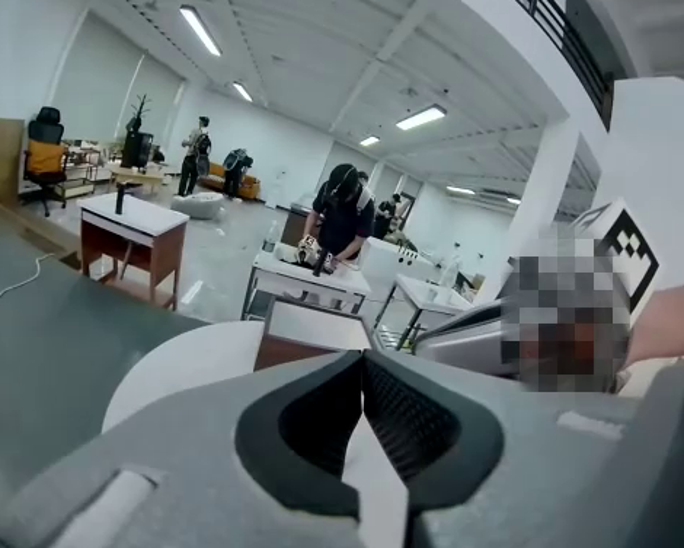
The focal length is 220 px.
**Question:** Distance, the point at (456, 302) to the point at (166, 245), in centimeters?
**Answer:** 212.8 cm

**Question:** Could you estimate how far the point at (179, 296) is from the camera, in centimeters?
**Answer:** 175.4 cm

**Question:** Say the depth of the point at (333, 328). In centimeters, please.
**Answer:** 42.5 cm

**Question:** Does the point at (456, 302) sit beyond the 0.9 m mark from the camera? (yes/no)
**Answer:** Yes

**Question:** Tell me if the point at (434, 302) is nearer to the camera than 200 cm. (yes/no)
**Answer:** Yes

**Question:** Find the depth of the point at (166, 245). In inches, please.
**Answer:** 46.0 in

